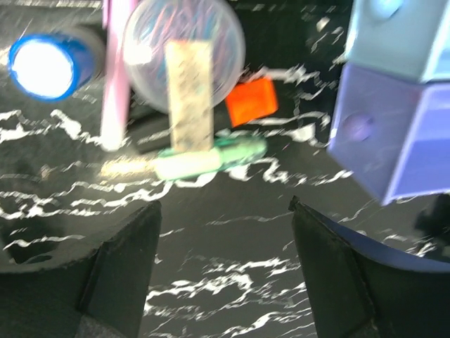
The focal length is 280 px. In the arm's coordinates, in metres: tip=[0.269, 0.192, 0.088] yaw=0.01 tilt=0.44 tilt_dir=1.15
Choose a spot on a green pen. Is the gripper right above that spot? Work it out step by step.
Green pen: pixel (211, 158)
Where the gripper would land: (208, 158)
Offset right in the picture ≈ 0.003 m
Offset up in the picture ≈ -0.001 m
Picture right, in the arm's axes = (cos(yaw), sin(yaw)) = (cos(0.01), sin(0.01)) = (1.000, 0.010)
Picture up, in the arm's axes = (-sin(yaw), cos(yaw)) = (-0.010, 1.000)
Move = offset right · picture right + offset up · picture up = 0.003 · (1.000, 0.010) + (-0.001) · (-0.010, 1.000) = (0.003, -0.001) m
Goal = tip + move = (0.269, 0.192) + (0.003, -0.001) = (0.272, 0.191) m
Length of the move = √(0.003² + (-0.001)²) = 0.003 m
Lined up (within 0.02 m)? 0.003 < 0.02, so yes
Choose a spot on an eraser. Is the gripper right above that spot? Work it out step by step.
Eraser: pixel (188, 95)
Where the gripper would land: (208, 158)
Offset right in the picture ≈ -0.013 m
Offset up in the picture ≈ 0.057 m
Picture right, in the arm's axes = (cos(yaw), sin(yaw)) = (cos(0.01), sin(0.01)) = (1.000, 0.010)
Picture up, in the arm's axes = (-sin(yaw), cos(yaw)) = (-0.010, 1.000)
Move = offset right · picture right + offset up · picture up = -0.013 · (1.000, 0.010) + 0.057 · (-0.010, 1.000) = (-0.014, 0.057) m
Goal = tip + move = (0.269, 0.192) + (-0.014, 0.057) = (0.255, 0.249) m
Length of the move = √((-0.014)² + 0.057²) = 0.059 m
Lined up (within 0.02 m)? 0.059 ≥ 0.02, so no
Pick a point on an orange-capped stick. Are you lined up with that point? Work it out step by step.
Orange-capped stick: pixel (252, 101)
Where the gripper would land: (208, 158)
Offset right in the picture ≈ 0.032 m
Offset up in the picture ≈ 0.042 m
Picture right, in the arm's axes = (cos(yaw), sin(yaw)) = (cos(0.01), sin(0.01)) = (1.000, 0.010)
Picture up, in the arm's axes = (-sin(yaw), cos(yaw)) = (-0.010, 1.000)
Move = offset right · picture right + offset up · picture up = 0.032 · (1.000, 0.010) + 0.042 · (-0.010, 1.000) = (0.032, 0.042) m
Goal = tip + move = (0.269, 0.192) + (0.032, 0.042) = (0.301, 0.234) m
Length of the move = √(0.032² + 0.042²) = 0.053 m
Lined up (within 0.02 m)? 0.053 ≥ 0.02, so no
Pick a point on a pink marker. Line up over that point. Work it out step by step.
Pink marker: pixel (116, 78)
Where the gripper would land: (208, 158)
Offset right in the picture ≈ -0.053 m
Offset up in the picture ≈ 0.061 m
Picture right, in the arm's axes = (cos(yaw), sin(yaw)) = (cos(0.01), sin(0.01)) = (1.000, 0.010)
Picture up, in the arm's axes = (-sin(yaw), cos(yaw)) = (-0.010, 1.000)
Move = offset right · picture right + offset up · picture up = -0.053 · (1.000, 0.010) + 0.061 · (-0.010, 1.000) = (-0.054, 0.060) m
Goal = tip + move = (0.269, 0.192) + (-0.054, 0.060) = (0.215, 0.252) m
Length of the move = √((-0.054)² + 0.060²) = 0.081 m
Already lined up (within 0.02 m)? 0.081 ≥ 0.02, so no
